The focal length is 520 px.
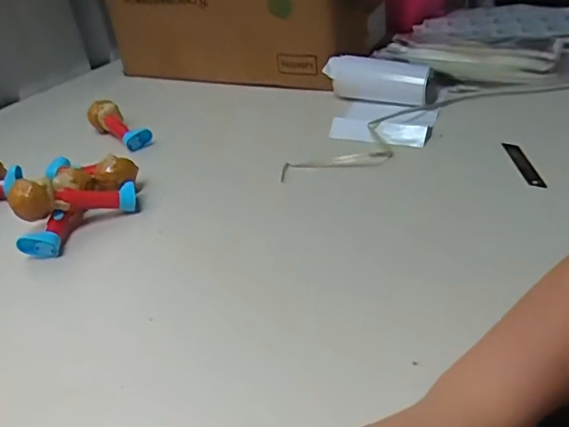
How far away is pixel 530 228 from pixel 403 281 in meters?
0.216

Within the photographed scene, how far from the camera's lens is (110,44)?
1.020 meters

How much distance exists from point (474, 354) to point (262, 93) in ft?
2.145

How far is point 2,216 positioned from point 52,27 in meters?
0.433

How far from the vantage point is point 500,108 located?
2.506ft

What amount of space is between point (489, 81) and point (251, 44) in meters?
0.372

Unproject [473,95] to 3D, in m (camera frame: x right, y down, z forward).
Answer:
(0.275, -0.171, 0.760)

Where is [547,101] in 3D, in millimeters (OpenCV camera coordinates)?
(389, -165, 773)

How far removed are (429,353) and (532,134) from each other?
1.233 feet

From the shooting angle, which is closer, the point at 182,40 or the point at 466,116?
the point at 466,116

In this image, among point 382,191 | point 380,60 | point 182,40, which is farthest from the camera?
point 182,40

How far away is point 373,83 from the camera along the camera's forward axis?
761mm

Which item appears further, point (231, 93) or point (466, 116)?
point (231, 93)

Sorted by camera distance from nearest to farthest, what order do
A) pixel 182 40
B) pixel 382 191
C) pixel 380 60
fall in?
pixel 382 191 → pixel 380 60 → pixel 182 40

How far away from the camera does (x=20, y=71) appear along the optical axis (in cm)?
88.3

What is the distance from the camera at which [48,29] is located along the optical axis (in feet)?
2.865

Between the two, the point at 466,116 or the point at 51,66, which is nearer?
the point at 466,116

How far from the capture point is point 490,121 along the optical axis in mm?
770

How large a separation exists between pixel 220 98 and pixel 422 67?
369mm

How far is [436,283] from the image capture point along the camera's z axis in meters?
0.795

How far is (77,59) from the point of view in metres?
0.997

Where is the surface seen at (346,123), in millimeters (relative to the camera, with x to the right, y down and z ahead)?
(83, -120, 695)

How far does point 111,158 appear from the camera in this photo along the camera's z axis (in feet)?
1.992
